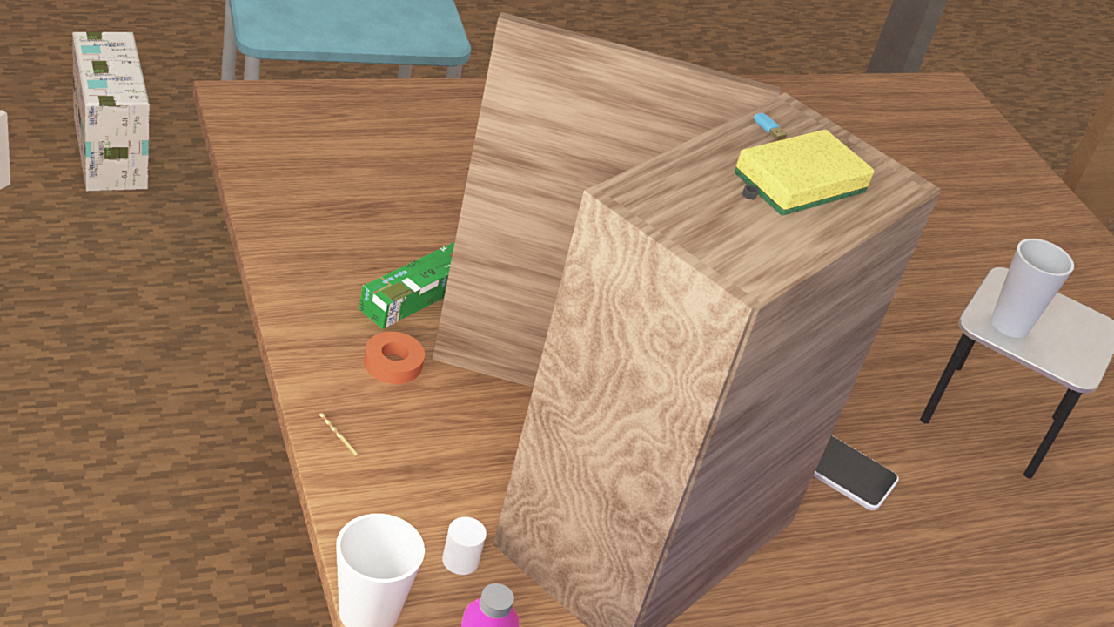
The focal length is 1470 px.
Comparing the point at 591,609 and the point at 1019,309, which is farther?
the point at 1019,309

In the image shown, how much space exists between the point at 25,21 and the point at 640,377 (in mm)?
2577

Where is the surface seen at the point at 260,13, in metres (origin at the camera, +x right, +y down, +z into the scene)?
(-0.553, -0.559, 2.740)

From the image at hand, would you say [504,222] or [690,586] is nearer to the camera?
[690,586]

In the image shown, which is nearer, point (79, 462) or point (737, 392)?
point (737, 392)

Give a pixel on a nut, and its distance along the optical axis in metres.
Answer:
(750, 192), 1.290 metres

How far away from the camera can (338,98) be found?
83.70 inches

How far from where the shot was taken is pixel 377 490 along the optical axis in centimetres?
157.4

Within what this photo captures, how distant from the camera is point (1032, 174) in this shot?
235.2cm

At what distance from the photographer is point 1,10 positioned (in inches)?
134.26

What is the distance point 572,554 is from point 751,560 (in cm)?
24.6

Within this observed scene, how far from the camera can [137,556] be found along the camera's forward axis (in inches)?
91.35

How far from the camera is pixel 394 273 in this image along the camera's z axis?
5.879 ft

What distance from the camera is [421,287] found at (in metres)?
1.781

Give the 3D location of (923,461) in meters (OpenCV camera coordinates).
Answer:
(0.445, 0.179, 1.782)

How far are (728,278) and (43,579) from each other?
1.470 meters

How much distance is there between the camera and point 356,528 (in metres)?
1.412

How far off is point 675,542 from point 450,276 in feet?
1.478
